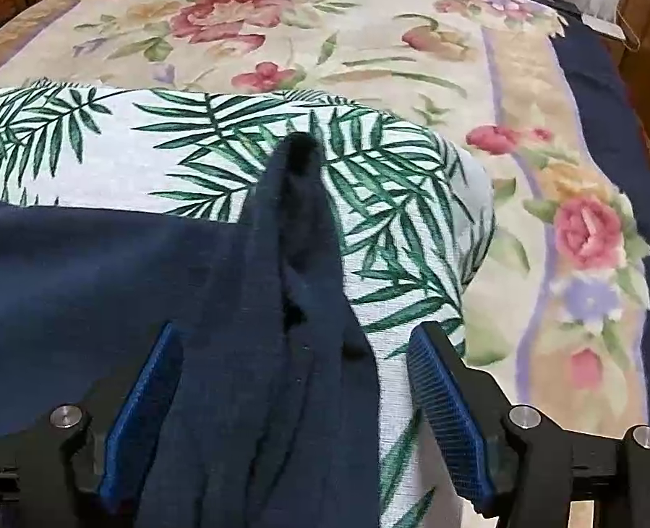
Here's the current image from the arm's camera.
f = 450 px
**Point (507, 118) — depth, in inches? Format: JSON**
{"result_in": 25.6}

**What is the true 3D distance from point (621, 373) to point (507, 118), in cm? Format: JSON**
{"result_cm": 41.7}

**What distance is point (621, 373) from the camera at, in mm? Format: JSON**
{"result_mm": 417}

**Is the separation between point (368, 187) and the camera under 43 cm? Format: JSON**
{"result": true}

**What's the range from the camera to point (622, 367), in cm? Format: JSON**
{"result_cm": 42.1}

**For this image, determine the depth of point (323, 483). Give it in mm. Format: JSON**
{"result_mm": 108}

